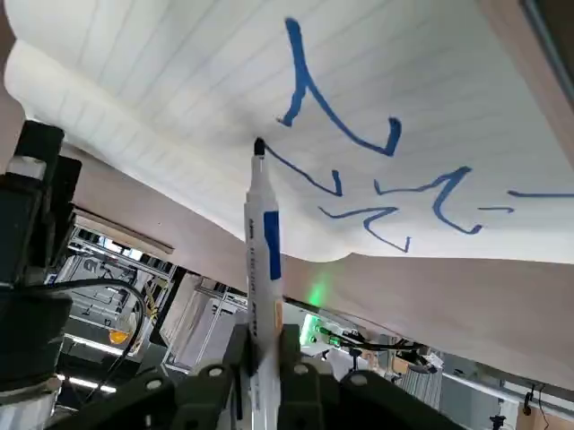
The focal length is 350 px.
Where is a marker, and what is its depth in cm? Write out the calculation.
Position in the image: (262, 210)
Opposite edges: (248, 284), (281, 283)
Apparent span = sqrt((281 - 248)**2 + (284 - 283)**2) = 33 px
Real span ~ 1.3 cm
Depth = focal length * real span / apparent span = 350 * 1.3 / 33 = 13.8 cm
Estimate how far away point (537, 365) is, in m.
0.455
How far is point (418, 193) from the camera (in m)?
0.139
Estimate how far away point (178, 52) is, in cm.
10.8
